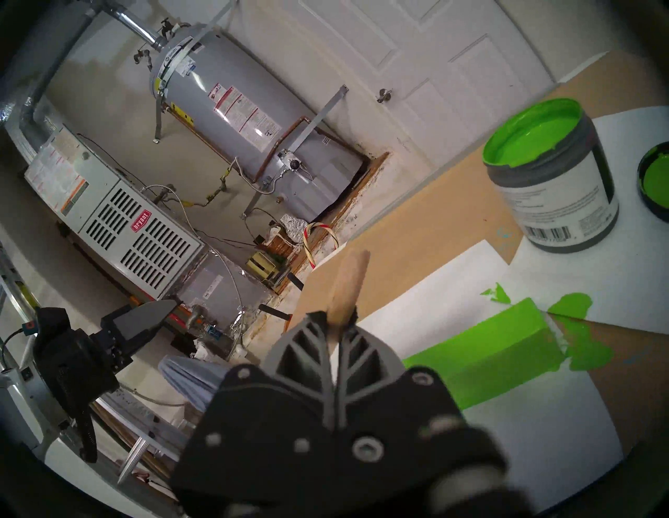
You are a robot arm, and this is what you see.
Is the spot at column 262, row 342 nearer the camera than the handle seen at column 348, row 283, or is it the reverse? Pretty sure it's the handle seen at column 348, row 283.
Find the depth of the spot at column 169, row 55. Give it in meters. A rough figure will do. Close to 1.3 m.
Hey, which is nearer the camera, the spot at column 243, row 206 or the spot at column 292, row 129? Going with the spot at column 292, row 129.
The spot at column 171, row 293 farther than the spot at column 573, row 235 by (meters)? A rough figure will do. About 1.2 m.
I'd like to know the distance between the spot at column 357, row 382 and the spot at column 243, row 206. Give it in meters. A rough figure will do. Around 2.1 m, point to point.
